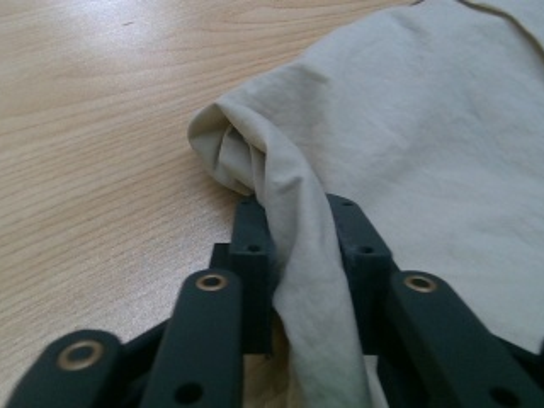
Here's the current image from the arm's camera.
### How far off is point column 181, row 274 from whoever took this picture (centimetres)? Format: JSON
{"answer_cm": 10.9}

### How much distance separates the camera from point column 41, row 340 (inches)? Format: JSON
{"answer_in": 3.8}

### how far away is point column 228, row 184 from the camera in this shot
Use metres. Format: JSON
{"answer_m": 0.109}

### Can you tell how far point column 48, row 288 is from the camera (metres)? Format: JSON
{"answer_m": 0.103}

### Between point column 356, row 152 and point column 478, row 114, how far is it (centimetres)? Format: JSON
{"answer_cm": 5.7}

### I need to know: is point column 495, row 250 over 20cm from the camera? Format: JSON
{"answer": false}

